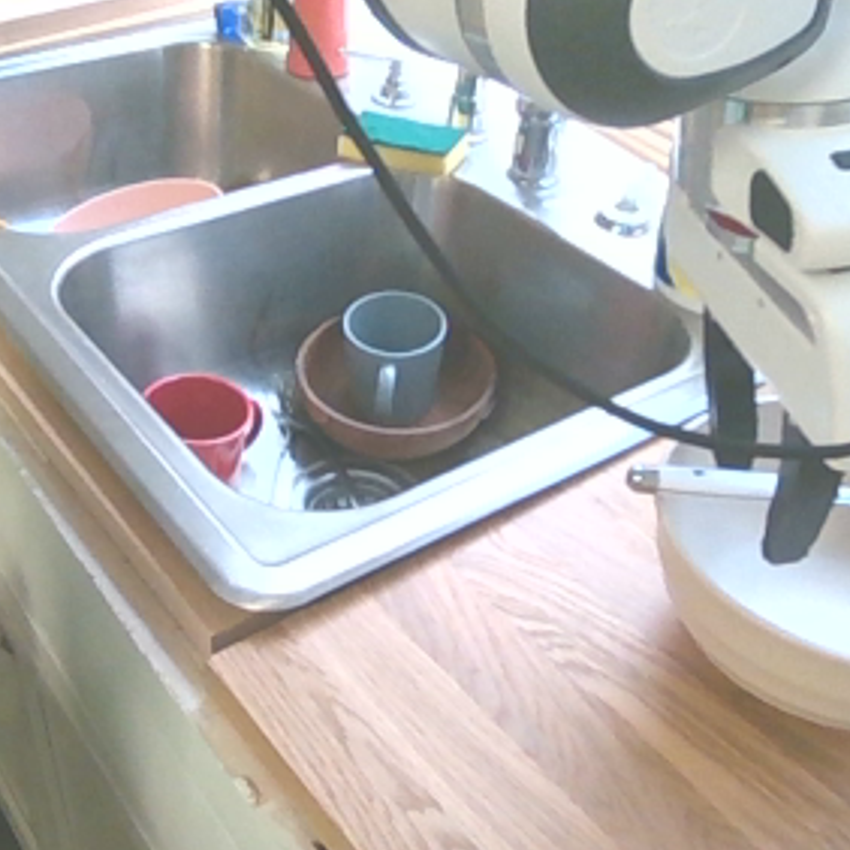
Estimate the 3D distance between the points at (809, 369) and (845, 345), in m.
0.03
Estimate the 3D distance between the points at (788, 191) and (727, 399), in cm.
19.0
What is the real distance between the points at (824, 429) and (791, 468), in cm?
6.5
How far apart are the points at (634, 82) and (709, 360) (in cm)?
24.1
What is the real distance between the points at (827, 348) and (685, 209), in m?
0.16
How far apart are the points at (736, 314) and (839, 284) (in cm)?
10.1
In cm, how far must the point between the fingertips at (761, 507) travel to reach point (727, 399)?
5.5
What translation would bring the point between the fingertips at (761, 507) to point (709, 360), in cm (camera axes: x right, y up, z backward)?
-2.1, 7.1, -0.9
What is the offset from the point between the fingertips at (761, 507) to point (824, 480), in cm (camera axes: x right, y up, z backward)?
-0.5, 1.9, 7.8
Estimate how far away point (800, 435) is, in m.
0.48
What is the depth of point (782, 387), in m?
0.47
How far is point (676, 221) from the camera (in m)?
0.57
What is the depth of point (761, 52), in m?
0.38
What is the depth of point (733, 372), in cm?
57.2
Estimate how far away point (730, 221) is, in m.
0.47
